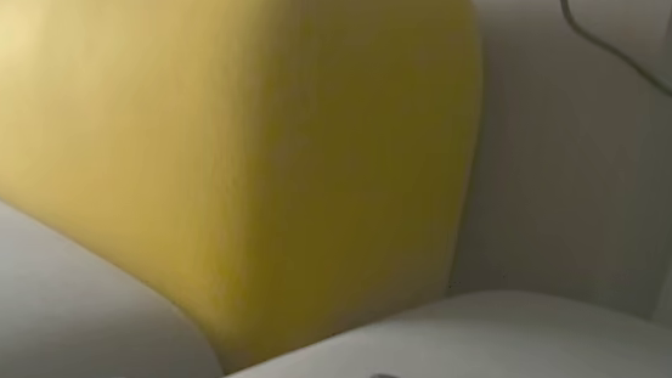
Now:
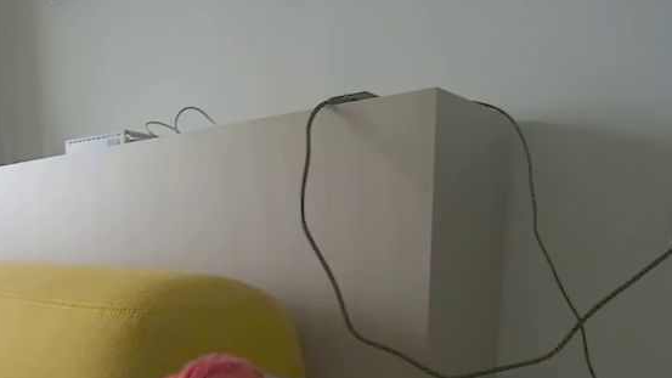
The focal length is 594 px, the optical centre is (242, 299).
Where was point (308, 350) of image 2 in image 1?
[492, 57]
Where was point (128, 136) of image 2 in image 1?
out of view
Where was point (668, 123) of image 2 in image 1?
out of view
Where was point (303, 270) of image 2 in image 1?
out of view
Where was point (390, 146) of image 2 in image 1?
out of view
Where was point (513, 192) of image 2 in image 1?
out of view
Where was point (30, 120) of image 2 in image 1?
out of view
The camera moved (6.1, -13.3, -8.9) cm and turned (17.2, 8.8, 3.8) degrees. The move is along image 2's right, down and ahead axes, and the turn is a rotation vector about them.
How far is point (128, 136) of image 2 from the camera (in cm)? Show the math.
In image 1: out of view, so can't triangulate
Depth by eye ≈ 116.5 cm
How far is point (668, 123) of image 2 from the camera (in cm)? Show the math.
In image 1: out of view, so can't triangulate
Depth by eye ≈ 66.6 cm
